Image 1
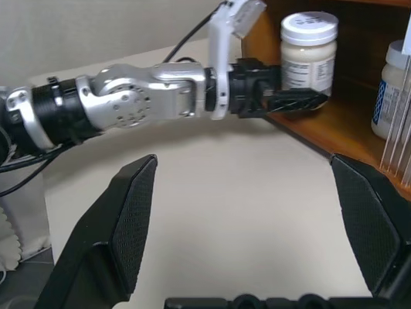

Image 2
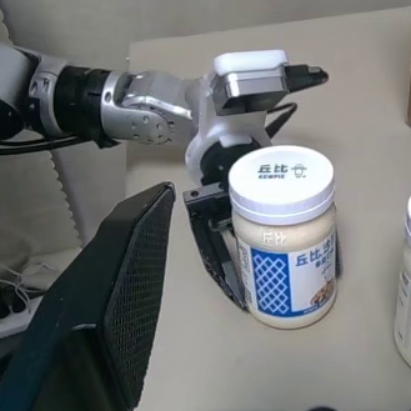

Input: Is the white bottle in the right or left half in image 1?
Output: Right
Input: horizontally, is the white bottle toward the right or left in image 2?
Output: Right
